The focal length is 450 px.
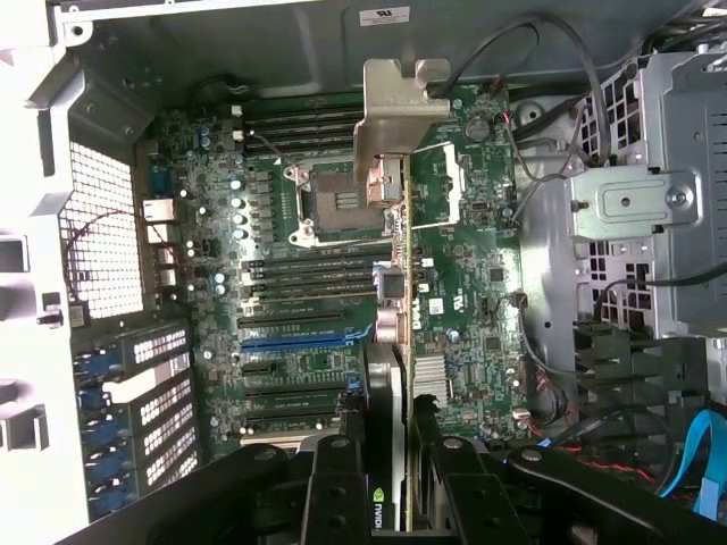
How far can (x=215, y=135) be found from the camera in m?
0.38

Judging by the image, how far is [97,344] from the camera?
0.898ft

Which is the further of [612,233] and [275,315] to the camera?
[275,315]

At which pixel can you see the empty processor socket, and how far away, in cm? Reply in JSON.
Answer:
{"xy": [329, 204], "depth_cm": 37.6}

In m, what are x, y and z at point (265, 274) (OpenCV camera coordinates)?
(-0.082, -0.003, 0.377)

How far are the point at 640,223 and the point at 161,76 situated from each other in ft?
1.16

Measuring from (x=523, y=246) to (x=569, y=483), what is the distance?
0.32 m

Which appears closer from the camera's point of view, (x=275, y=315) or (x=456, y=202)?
(x=456, y=202)

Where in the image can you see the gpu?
(394, 329)

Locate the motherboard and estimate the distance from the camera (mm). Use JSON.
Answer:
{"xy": [308, 284], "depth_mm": 378}

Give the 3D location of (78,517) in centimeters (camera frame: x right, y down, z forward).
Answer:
(-15.1, 12.7, 23.5)

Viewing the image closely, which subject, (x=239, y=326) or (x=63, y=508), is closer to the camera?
(x=63, y=508)

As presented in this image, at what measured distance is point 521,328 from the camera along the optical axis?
349 millimetres

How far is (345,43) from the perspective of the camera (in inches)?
11.77

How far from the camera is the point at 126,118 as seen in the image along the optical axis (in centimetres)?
30.4

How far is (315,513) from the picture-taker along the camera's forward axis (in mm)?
76

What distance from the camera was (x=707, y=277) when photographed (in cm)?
29.7

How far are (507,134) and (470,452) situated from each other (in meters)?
0.33

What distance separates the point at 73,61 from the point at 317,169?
183mm

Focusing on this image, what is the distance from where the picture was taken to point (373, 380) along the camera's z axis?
14.2 centimetres
